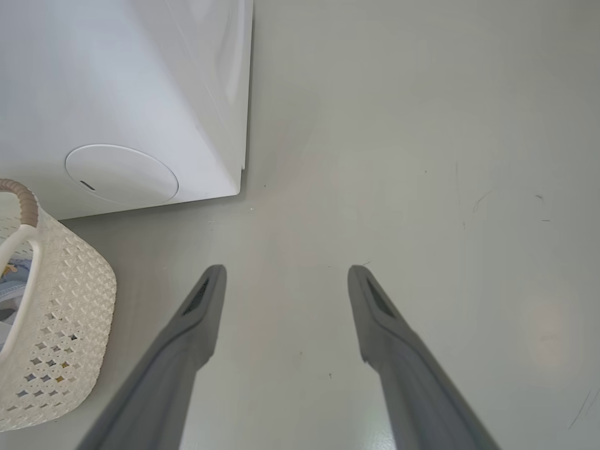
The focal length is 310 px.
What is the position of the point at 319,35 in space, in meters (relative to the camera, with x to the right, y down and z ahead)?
(0.032, -0.313, 0.503)

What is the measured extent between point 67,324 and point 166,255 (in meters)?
0.119

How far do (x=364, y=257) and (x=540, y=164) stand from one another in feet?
0.693

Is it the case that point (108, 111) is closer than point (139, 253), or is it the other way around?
point (108, 111)

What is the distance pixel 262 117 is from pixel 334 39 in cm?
19.3

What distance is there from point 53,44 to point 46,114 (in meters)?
0.074

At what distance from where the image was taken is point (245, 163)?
395 millimetres

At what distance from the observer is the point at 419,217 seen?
0.324m

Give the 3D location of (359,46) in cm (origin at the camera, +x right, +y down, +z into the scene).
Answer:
(9.0, -27.3, 47.2)

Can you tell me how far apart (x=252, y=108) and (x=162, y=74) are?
9.40 inches

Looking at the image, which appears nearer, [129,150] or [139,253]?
[129,150]

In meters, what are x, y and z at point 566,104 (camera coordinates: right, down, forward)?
(0.307, -0.139, 0.363)

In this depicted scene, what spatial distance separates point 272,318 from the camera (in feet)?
0.973

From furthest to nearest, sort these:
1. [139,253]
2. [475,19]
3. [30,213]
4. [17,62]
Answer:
[475,19]
[139,253]
[30,213]
[17,62]

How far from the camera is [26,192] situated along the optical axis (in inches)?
9.75

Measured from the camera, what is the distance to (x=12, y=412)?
8.32 inches

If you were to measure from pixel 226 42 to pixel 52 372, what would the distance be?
361 mm

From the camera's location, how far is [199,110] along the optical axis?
26.2 centimetres

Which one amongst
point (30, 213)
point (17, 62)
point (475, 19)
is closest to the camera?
point (17, 62)

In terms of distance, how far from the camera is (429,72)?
1.378 ft

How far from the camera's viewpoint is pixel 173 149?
278 millimetres

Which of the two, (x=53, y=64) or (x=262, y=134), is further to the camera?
(x=262, y=134)

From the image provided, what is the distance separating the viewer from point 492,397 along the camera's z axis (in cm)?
24.2
